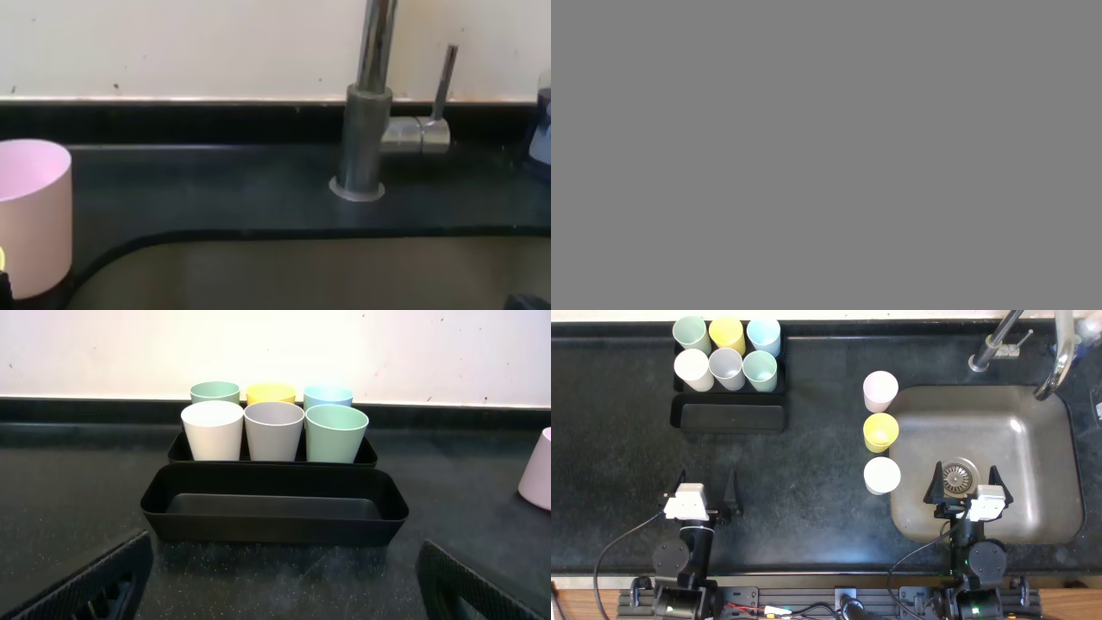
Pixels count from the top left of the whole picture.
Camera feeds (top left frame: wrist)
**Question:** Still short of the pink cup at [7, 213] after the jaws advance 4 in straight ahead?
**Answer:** Yes

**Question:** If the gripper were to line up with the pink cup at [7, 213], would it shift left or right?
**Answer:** left

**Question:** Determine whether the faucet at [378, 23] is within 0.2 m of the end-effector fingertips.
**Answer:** No

